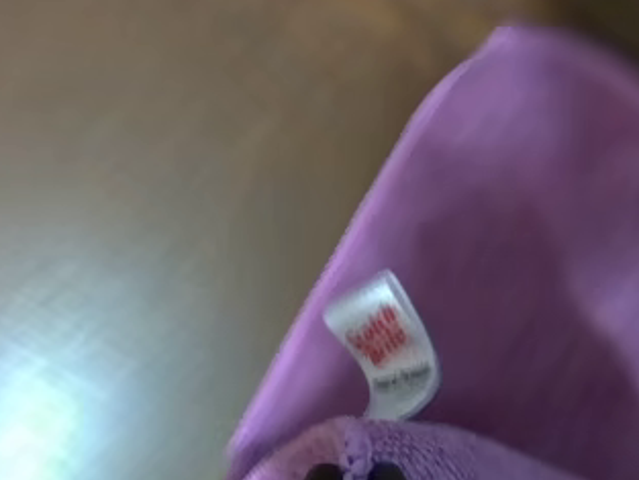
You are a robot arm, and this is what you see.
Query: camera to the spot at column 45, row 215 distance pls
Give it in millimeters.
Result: Maybe 185mm.
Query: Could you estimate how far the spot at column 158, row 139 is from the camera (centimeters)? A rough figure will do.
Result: About 19cm from the camera.
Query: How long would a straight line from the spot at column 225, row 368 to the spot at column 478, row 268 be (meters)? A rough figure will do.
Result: approx 0.08m
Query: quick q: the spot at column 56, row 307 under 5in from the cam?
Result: No
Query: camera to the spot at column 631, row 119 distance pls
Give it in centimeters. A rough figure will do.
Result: That's 19cm.
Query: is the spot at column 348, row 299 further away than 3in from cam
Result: Yes
